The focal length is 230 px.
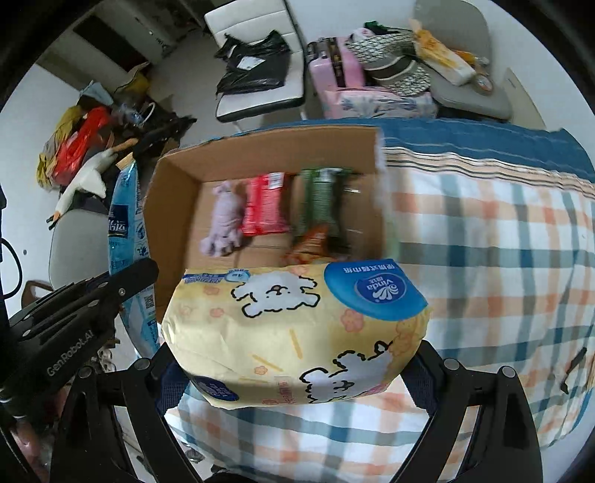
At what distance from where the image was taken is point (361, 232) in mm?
323

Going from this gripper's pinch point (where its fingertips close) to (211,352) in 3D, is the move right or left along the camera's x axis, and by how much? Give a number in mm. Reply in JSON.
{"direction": "left", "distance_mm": 30}

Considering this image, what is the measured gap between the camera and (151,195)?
0.327m

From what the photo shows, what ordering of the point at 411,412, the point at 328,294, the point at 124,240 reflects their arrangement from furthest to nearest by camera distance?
the point at 411,412 > the point at 124,240 > the point at 328,294

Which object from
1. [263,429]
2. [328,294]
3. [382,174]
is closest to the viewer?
[328,294]

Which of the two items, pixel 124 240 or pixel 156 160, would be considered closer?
pixel 124 240

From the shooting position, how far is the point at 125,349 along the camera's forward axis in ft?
4.912

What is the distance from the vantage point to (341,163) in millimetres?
319

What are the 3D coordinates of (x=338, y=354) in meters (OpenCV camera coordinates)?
(0.014, 0.034, 0.070)

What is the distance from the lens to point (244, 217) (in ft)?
1.177

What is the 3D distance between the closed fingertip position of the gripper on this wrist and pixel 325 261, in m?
0.149

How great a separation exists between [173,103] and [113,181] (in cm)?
131.4

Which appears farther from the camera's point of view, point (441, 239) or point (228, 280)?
point (441, 239)

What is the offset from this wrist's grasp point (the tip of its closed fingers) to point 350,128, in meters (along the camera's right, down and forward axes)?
(0.066, -0.186, 0.113)

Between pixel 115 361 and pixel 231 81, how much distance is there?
8.197 ft

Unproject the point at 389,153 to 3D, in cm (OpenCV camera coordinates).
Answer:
(15.5, -16.3, 32.9)

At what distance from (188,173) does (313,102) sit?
3.258 feet

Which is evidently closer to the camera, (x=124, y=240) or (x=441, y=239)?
(x=124, y=240)

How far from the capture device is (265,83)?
832mm

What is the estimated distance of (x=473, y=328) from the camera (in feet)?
0.811

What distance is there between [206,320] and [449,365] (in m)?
0.093

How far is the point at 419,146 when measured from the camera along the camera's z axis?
12.51 inches

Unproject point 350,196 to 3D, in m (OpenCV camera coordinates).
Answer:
(0.084, -0.086, 0.337)

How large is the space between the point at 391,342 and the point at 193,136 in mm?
2050

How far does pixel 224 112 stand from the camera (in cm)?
92.3

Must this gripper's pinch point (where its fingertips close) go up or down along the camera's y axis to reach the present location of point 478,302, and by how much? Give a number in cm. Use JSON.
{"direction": "down", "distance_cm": 3.8}

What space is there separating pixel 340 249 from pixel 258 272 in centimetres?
23.0
